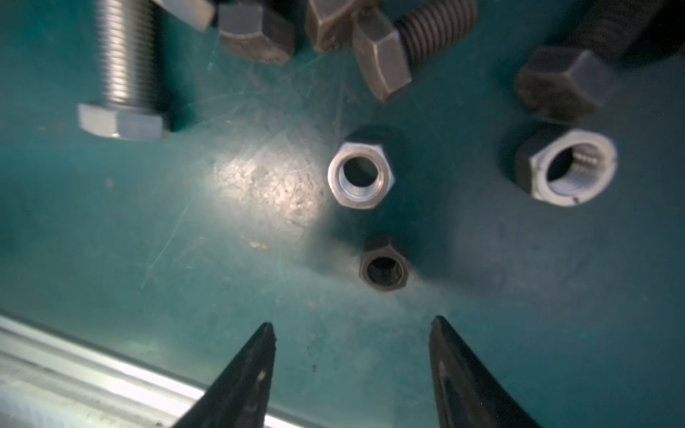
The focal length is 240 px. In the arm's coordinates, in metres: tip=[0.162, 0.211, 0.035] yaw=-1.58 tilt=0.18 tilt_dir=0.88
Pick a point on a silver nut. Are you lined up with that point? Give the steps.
Silver nut: pixel (361, 173)
Going straight down, the gripper lands at: (350, 295)
Error right in the image: about 0.003 m
Error up in the image: about 0.059 m
Image right, in the arm's axes = (cos(yaw), sin(yaw)) = (cos(-1.58), sin(-1.58)) = (-0.009, -1.000)
Image up, in the arm's axes = (-sin(yaw), cos(yaw)) = (1.000, -0.009)
Move = error right * image right + error up * image up = 0.003 * (-0.009, -1.000) + 0.059 * (1.000, -0.009) = (0.059, -0.004) m
Target = tip + move = (0.162, 0.211) + (0.059, -0.004) = (0.221, 0.207) m
Length of the move = sqrt(0.059^2 + (-0.004)^2) = 0.059 m
Lined up (within 0.02 m)? 0.059 >= 0.02, so no
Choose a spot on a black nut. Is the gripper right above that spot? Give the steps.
Black nut: pixel (384, 268)
Going straight down, the gripper lands at: (350, 295)
Error right in the image: about 0.016 m
Error up in the image: about 0.021 m
Image right, in the arm's axes = (cos(yaw), sin(yaw)) = (cos(-1.58), sin(-1.58)) = (-0.009, -1.000)
Image up, in the arm's axes = (-sin(yaw), cos(yaw)) = (1.000, -0.009)
Move = error right * image right + error up * image up = 0.016 * (-0.009, -1.000) + 0.021 * (1.000, -0.009) = (0.021, -0.016) m
Target = tip + move = (0.162, 0.211) + (0.021, -0.016) = (0.183, 0.195) m
Length of the move = sqrt(0.021^2 + (-0.016)^2) = 0.026 m
Lined up (within 0.02 m)? 0.026 >= 0.02, so no
